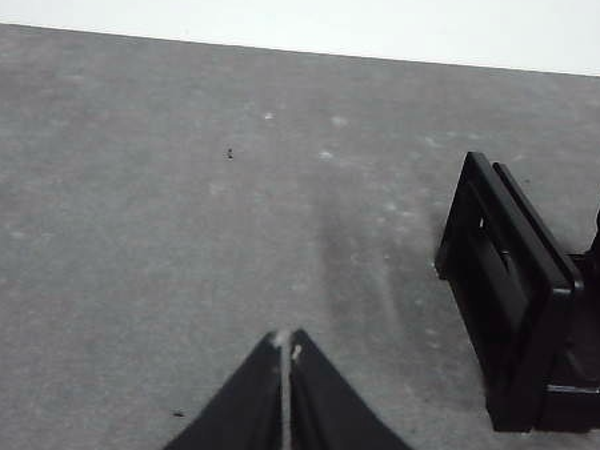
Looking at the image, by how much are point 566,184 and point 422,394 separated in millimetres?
272

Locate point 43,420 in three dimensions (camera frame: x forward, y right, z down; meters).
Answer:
(0.248, -0.105, 0.080)

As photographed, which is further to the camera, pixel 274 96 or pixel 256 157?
pixel 274 96

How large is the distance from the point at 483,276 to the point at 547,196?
18.9 centimetres

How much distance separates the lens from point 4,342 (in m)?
0.28

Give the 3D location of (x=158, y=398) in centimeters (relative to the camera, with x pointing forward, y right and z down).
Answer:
(26.3, -6.1, 7.5)

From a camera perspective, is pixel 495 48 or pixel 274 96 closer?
pixel 274 96

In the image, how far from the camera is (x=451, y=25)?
68.0 centimetres

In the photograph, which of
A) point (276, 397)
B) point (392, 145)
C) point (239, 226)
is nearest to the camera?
point (276, 397)

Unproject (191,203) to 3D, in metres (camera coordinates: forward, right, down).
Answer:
(0.399, -0.072, -0.015)

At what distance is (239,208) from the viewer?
0.40 metres

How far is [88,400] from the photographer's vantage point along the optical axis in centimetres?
25.8

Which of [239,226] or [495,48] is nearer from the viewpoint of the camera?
[239,226]

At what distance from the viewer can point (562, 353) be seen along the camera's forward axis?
26.7 cm

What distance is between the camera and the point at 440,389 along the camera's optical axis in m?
0.29

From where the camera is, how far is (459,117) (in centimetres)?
57.4

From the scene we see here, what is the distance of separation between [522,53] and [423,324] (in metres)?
0.49

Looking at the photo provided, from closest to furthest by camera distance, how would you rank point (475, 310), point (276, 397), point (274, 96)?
point (276, 397) < point (475, 310) < point (274, 96)

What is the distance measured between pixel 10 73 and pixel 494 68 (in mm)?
522

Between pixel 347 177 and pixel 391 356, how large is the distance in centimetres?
18.3

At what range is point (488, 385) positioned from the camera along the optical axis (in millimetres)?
289

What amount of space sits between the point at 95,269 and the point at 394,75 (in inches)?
17.23

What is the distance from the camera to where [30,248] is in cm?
34.1
